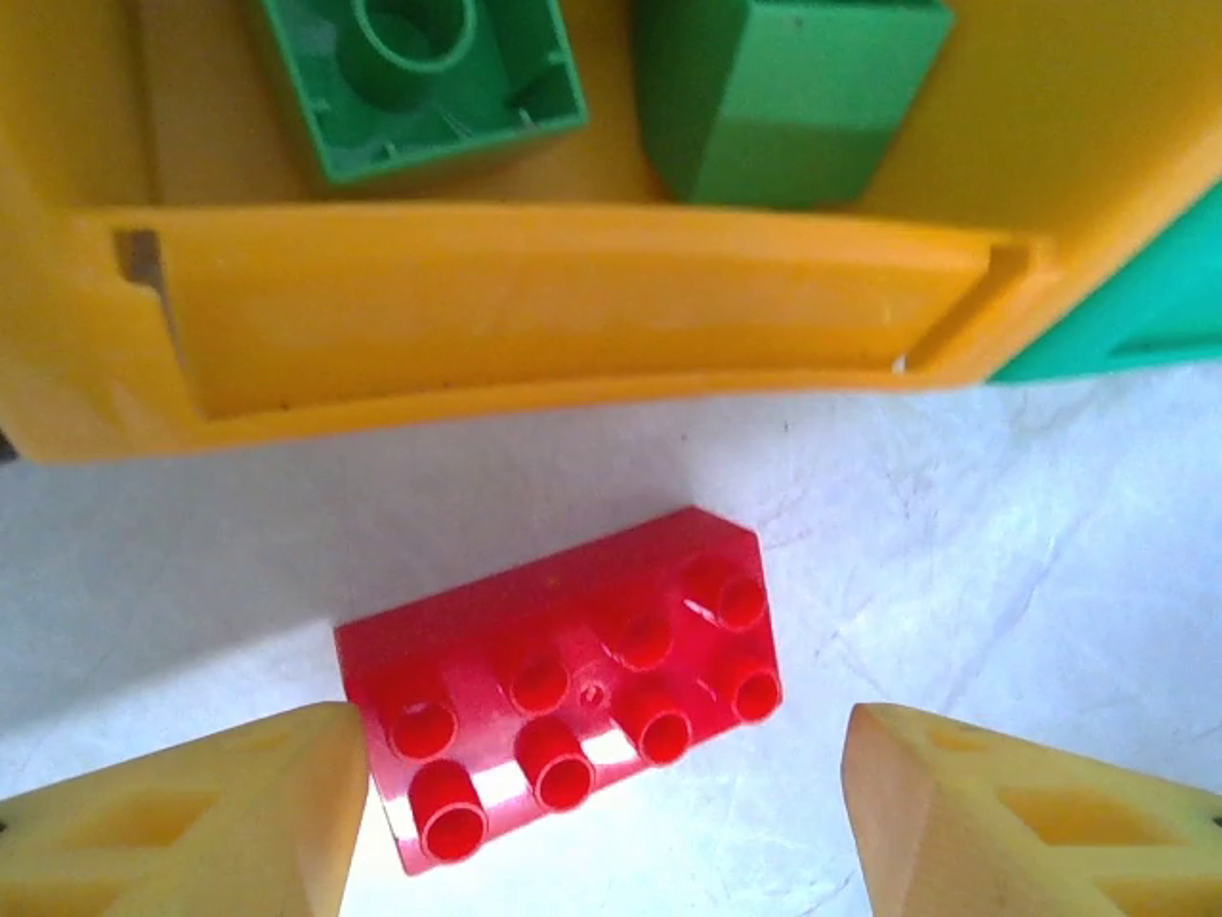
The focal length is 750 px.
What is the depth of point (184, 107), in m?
0.09
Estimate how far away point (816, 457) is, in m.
0.14
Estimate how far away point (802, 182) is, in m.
0.11
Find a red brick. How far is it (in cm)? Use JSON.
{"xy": [571, 700], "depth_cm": 10.9}
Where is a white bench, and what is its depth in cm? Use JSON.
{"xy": [993, 554], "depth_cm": 16.6}
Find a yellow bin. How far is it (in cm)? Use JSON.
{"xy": [571, 327], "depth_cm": 7.8}
